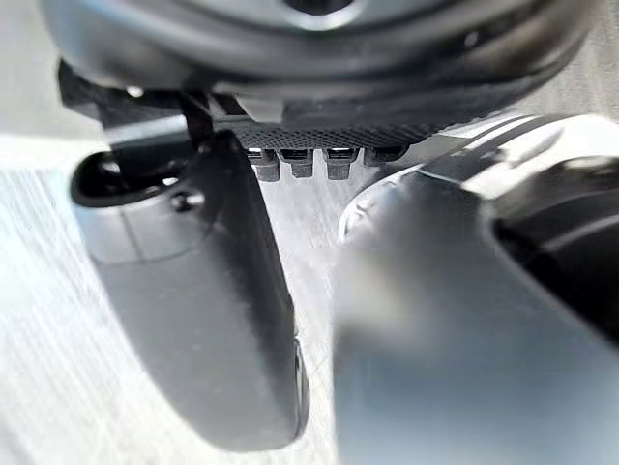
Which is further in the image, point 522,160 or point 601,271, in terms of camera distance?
point 522,160

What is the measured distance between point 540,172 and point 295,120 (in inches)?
5.35

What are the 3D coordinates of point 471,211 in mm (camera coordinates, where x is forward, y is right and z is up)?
(136, 72, 12)

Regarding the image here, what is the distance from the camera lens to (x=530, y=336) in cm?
7.8

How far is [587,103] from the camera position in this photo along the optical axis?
0.509m

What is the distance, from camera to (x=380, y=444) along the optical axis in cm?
8.1

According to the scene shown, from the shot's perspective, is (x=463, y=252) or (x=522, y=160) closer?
(x=463, y=252)

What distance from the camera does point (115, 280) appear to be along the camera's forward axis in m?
0.048

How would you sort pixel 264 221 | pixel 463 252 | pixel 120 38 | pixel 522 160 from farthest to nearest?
pixel 522 160 → pixel 463 252 → pixel 264 221 → pixel 120 38

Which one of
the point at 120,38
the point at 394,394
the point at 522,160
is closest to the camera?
the point at 120,38

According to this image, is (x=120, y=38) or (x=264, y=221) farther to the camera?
(x=264, y=221)

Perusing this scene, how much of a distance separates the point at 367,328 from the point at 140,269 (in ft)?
0.266

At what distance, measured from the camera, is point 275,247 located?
70mm

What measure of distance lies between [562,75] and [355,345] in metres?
0.665

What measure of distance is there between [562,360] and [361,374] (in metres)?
0.054

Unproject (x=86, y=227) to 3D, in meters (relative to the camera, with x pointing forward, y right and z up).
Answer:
(0.044, -0.034, 0.002)

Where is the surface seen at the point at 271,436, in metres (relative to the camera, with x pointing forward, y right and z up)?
(0.075, -0.011, -0.050)

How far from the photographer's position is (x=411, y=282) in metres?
0.114

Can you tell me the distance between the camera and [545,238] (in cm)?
11.2

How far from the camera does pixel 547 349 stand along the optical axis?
2.89 inches

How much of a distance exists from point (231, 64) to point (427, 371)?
0.291 ft

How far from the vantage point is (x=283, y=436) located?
77mm

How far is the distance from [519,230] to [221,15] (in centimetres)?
12.7
